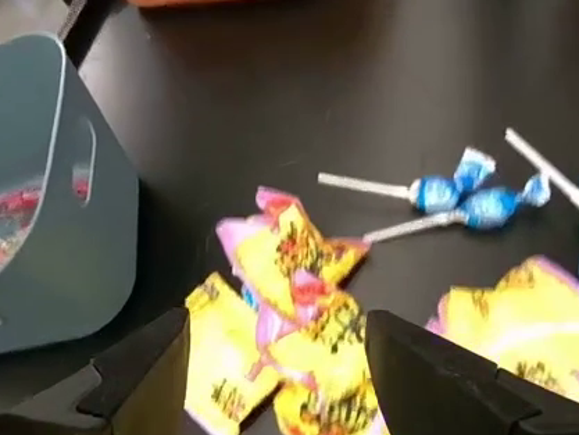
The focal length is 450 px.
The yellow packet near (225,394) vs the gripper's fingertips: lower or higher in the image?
Lower.
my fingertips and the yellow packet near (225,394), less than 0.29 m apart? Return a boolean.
True
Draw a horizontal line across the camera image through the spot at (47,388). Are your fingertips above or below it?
Above.
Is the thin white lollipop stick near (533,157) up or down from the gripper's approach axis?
Up.
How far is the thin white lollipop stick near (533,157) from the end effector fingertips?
0.219 m.
